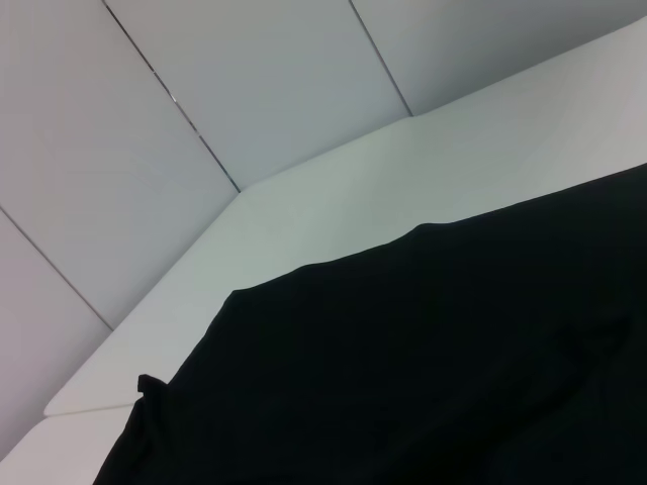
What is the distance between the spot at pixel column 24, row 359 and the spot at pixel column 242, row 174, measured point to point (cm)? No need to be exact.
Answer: 52
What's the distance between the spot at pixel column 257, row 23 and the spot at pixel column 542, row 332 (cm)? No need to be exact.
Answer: 77
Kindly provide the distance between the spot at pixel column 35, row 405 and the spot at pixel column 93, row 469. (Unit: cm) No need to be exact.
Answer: 32
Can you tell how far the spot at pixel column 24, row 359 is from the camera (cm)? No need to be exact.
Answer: 89
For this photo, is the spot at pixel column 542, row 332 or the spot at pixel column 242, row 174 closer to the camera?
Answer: spot at pixel column 542, row 332
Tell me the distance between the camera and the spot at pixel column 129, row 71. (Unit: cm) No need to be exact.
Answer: 109
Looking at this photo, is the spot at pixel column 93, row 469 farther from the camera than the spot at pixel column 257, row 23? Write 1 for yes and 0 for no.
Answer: 0
